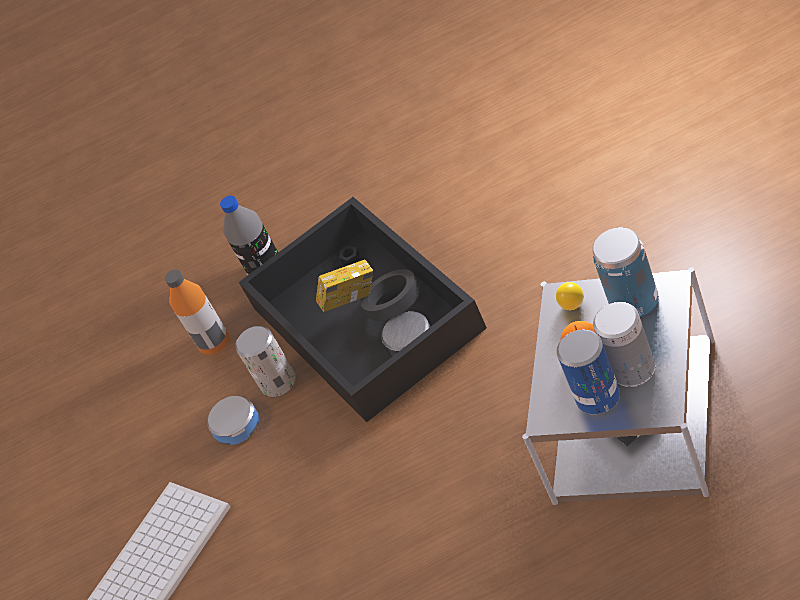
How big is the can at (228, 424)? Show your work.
Real size ≈ 8.6 cm
Endpoints: (215, 438), (251, 402)
Size in pixels = √((251 − 215)² + (438 − 402)²) = 51 px
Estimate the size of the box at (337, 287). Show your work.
Real size ≈ 10.1 cm
Endpoints: (316, 295), (371, 275)
Size in pixels = √((371 − 316)² + (295 − 275)²) = 59 px
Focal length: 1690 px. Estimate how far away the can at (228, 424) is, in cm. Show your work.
Depth = focal length × real size ÷ size in pixels = 1690 × 8.6 ÷ 51 = 285.0 cm
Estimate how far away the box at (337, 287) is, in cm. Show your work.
Depth = focal length × real size ÷ size in pixels = 1690 × 10.1 ÷ 59 = 289.3 cm
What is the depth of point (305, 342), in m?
2.857
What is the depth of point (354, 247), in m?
3.049
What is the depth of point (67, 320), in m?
3.197
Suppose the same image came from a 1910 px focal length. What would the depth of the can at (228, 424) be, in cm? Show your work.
Depth = focal length × real size ÷ size in pixels = 1910 × 8.6 ÷ 51 = 322.1 cm
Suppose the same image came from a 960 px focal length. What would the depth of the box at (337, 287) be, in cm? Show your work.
Depth = focal length × real size ÷ size in pixels = 960 × 10.1 ÷ 59 = 164.3 cm
